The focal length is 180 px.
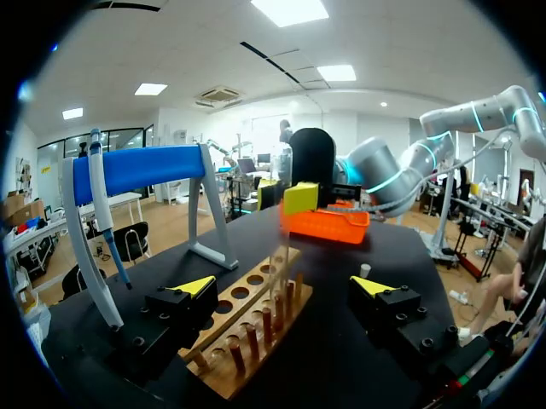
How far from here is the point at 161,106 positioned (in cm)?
323.1

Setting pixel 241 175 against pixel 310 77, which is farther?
pixel 310 77

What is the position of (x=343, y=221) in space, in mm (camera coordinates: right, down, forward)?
(172, 23, 490)

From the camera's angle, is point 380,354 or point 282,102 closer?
point 380,354

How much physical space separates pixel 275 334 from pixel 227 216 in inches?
117.39

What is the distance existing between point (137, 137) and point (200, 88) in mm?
2898

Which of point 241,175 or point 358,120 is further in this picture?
point 358,120

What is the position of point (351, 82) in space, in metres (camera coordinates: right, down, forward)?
(1.355, -2.566, 2.652)

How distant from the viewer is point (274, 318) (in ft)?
0.761

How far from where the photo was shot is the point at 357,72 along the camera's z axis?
2.202m

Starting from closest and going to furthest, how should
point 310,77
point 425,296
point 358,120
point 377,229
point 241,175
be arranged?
point 425,296 → point 377,229 → point 241,175 → point 310,77 → point 358,120

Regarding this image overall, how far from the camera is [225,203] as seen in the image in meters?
3.293

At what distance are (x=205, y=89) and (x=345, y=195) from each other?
13.578ft

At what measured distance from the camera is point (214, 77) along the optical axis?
2.483 metres

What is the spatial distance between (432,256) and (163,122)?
5.909 metres

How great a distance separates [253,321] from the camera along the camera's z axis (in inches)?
9.05

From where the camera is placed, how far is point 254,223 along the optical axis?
64.4cm

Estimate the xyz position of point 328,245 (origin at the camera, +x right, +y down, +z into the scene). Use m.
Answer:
(0.129, 0.091, 0.496)

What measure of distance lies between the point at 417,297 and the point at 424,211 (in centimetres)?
498.1

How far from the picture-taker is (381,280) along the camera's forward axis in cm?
33.3

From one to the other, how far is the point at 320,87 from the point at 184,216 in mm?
3831

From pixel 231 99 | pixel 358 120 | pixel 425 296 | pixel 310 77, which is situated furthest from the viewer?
pixel 358 120

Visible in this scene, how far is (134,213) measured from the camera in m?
3.148
